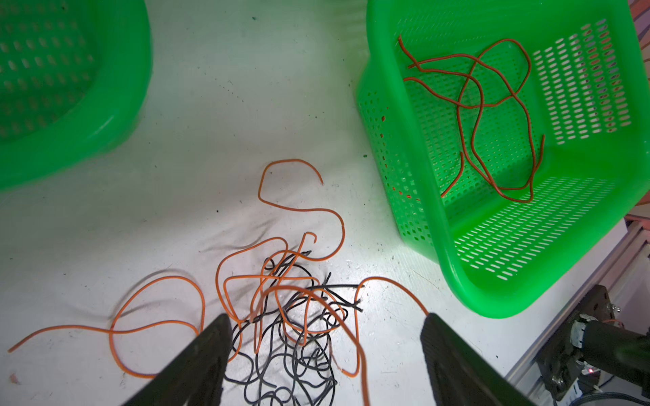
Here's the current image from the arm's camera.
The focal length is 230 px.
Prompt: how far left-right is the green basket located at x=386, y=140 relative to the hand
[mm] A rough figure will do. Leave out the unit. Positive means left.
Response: -57

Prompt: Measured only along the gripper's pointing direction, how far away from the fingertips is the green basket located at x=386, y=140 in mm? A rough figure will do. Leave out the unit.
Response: 145

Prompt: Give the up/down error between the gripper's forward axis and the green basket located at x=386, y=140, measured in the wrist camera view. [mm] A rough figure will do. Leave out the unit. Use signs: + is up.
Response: 40

